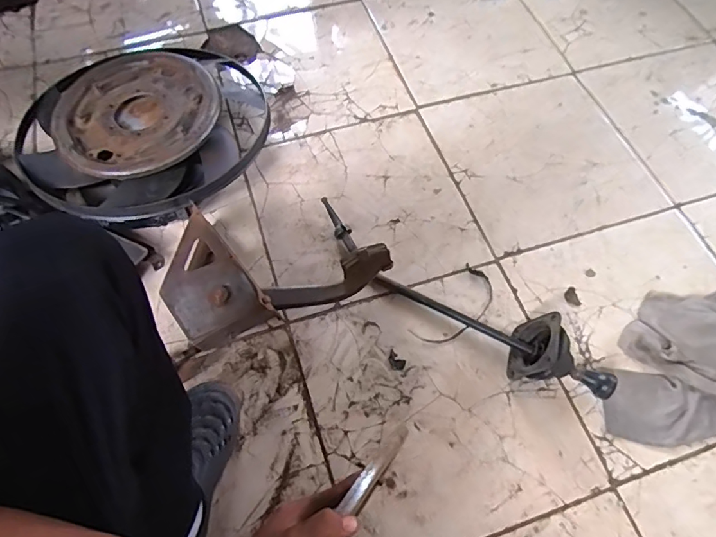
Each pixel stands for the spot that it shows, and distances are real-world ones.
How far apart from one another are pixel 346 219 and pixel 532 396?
0.450 meters

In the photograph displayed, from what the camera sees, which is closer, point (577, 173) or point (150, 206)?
point (150, 206)

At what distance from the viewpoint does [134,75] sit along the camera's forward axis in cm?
87.7

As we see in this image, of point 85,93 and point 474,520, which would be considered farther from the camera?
point 85,93

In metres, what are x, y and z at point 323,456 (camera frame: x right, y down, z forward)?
(-0.052, 0.284, 0.704)

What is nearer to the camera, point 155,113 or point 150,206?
point 150,206

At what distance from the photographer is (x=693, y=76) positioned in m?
1.036

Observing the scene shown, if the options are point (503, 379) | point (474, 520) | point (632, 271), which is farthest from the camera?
point (632, 271)

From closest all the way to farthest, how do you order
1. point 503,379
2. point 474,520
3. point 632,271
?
point 474,520 < point 503,379 < point 632,271

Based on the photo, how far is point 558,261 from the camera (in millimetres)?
861

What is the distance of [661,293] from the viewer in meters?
0.828

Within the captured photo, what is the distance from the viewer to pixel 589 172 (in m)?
0.943

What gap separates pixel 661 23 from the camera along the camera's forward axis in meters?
1.101

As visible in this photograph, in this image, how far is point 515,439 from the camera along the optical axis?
2.391ft

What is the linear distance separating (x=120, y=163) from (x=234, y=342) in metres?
0.354

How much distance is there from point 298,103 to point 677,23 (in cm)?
91.4

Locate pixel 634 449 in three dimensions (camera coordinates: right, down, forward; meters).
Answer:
(0.427, 0.280, 0.720)

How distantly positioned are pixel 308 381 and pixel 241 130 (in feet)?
1.832

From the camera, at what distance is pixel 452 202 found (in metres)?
0.913

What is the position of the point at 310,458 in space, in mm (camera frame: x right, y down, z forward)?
(-72, 285, 701)

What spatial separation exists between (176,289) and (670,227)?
2.959 ft

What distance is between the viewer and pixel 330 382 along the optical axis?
0.756 m

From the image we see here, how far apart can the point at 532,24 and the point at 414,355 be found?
2.797ft
